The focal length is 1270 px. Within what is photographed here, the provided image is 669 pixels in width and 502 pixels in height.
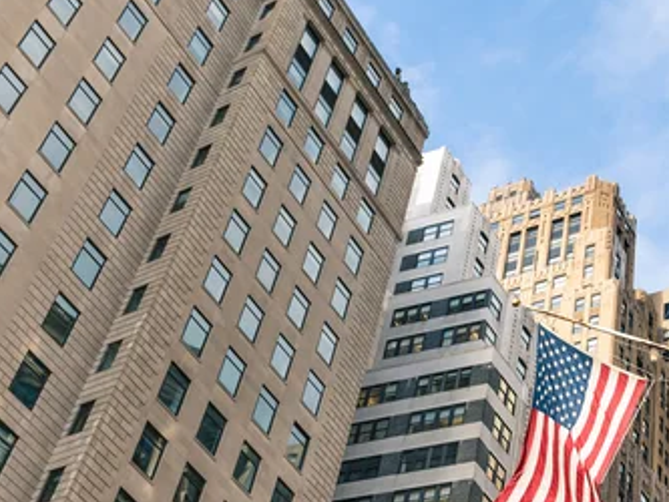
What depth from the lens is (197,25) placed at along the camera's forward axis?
212ft

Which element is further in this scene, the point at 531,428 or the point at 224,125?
the point at 224,125

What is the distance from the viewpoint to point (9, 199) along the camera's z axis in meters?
50.4

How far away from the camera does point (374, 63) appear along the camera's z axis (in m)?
77.9

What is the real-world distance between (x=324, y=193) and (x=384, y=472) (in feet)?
67.1

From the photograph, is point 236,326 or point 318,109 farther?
point 318,109

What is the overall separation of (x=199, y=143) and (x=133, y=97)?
4.77 meters

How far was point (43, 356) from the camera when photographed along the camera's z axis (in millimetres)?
50102

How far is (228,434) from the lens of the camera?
54.7 m

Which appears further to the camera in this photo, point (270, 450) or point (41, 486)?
point (270, 450)

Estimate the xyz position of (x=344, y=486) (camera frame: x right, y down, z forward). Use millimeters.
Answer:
(639, 14880, 79592)

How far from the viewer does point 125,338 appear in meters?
52.1

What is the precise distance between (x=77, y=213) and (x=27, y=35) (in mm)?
7636

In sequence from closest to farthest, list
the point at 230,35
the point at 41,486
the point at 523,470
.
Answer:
1. the point at 523,470
2. the point at 41,486
3. the point at 230,35

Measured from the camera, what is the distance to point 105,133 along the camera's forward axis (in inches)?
2208

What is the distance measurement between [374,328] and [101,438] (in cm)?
2173

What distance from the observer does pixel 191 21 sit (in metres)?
64.0

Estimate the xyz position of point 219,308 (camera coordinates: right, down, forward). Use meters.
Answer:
(-5.08, 2.57, 56.97)

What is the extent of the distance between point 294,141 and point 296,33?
21.9 feet

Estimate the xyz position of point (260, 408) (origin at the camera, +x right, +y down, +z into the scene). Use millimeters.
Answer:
(-3330, 7108, 57206)

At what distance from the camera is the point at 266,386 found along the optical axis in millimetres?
57912

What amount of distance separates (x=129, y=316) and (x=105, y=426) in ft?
20.2

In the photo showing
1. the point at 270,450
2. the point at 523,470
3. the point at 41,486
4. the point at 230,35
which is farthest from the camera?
the point at 230,35
